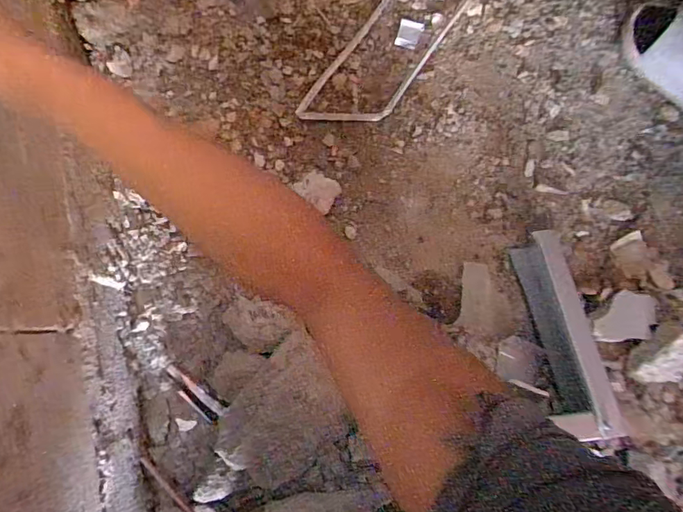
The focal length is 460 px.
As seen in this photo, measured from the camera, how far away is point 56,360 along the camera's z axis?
492 millimetres

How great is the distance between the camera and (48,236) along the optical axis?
521mm

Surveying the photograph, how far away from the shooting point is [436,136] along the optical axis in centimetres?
76.5

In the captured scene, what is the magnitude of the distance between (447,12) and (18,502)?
87.0cm

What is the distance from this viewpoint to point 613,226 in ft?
2.377

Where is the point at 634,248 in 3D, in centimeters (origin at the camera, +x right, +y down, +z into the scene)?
(44.9, -1.2, 71.0)

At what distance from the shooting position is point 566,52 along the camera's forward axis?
2.538 ft

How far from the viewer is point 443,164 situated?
0.758m

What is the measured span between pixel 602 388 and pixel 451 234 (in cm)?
29.7

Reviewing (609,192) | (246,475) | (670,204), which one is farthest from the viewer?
(670,204)

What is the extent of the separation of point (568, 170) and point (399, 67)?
32.7 centimetres

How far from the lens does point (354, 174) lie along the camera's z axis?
754 millimetres

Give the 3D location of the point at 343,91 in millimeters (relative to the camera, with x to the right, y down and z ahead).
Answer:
(4, -276, 776)

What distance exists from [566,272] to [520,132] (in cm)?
25.5

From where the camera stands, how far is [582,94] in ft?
2.547

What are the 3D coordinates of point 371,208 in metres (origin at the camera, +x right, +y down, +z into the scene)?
(0.049, -0.077, 0.745)

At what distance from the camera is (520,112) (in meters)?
0.770

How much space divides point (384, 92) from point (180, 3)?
0.375 m

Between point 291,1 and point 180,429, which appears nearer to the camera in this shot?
point 180,429

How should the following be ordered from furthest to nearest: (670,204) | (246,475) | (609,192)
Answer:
(670,204)
(609,192)
(246,475)

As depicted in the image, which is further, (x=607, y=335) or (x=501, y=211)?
(x=501, y=211)

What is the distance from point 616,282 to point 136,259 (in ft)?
2.520
